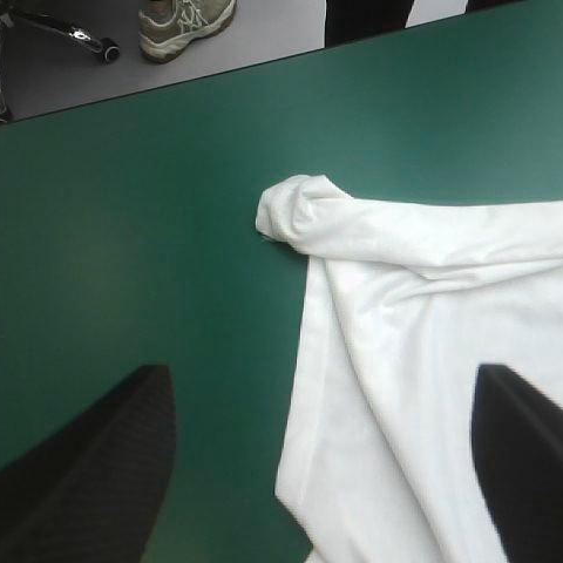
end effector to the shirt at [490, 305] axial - 263 mm
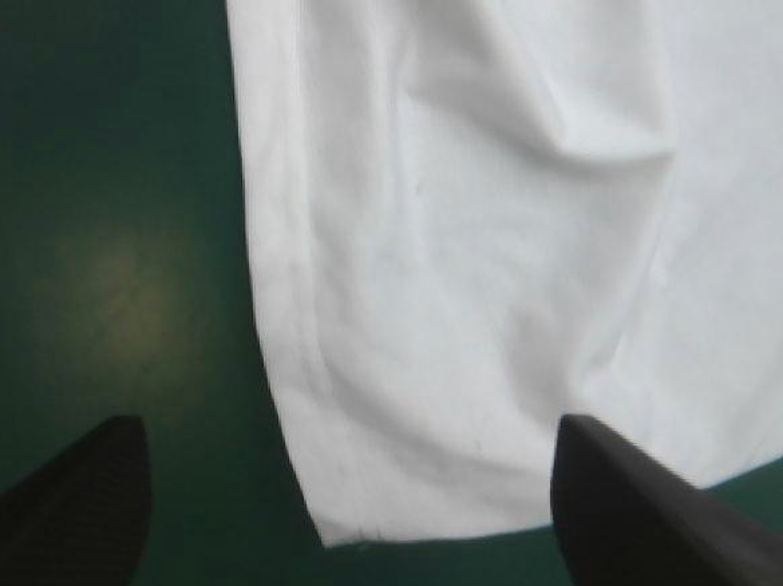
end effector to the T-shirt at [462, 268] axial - 108 mm
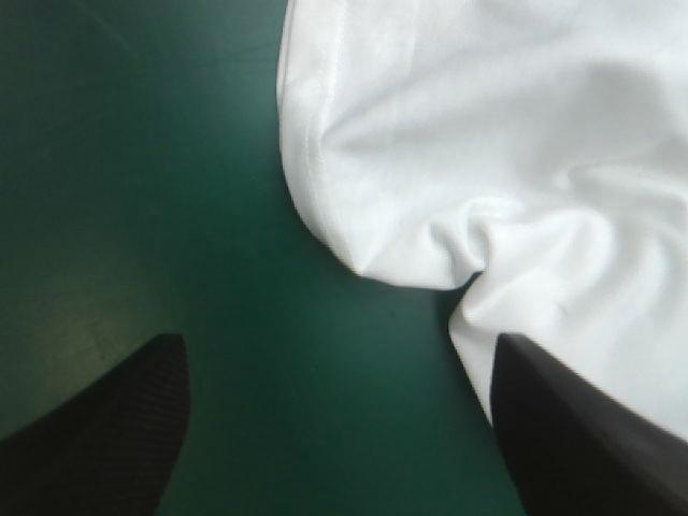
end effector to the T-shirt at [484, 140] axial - 113 mm
